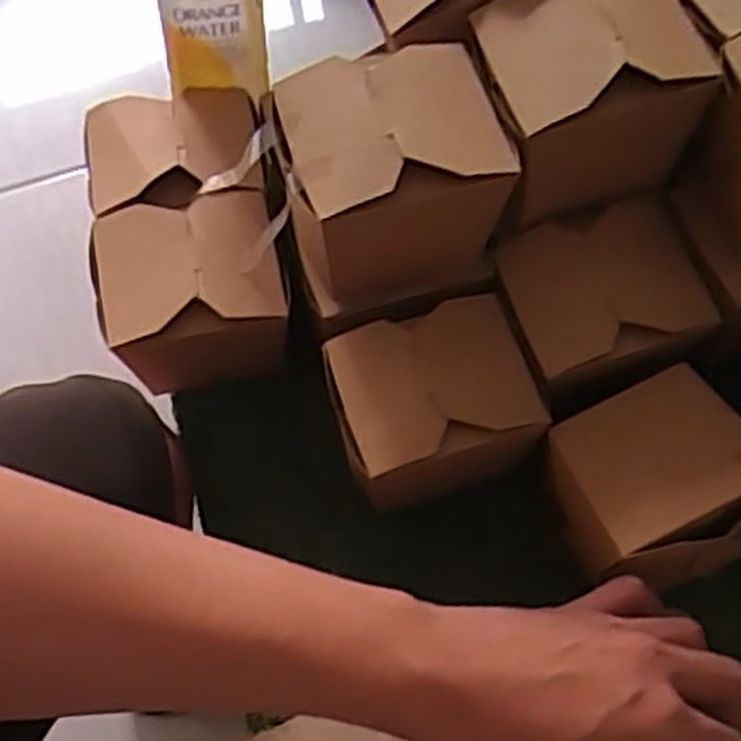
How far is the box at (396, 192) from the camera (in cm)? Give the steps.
Edge pixels: (338, 56), (412, 292)
Physical span: about 12.4 cm
Span in the image = sqrt((412 - 338)^2 + (292 - 56)^2) = 247 px
Focal length: about 920 px
Depth = focal length * physical span / span in the image = 920 * 12.4 / 247 = 46.2 cm
